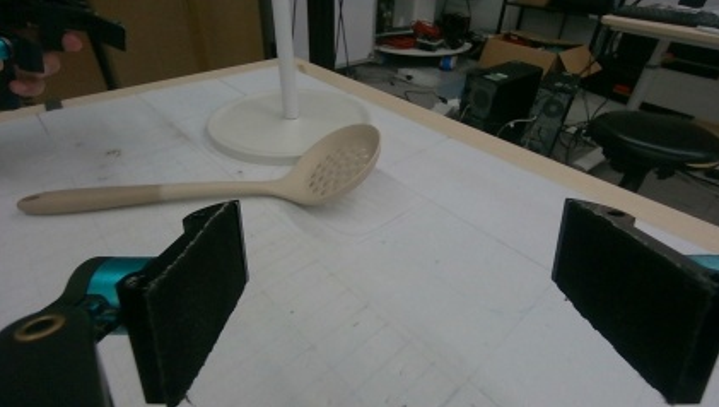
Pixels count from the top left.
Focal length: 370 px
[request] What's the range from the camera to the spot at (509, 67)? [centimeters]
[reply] 175.7 cm.
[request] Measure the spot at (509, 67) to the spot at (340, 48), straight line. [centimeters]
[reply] 116.2 cm.
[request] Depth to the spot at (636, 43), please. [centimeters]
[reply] 211.9 cm.
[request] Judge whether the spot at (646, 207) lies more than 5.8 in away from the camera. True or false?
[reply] True.
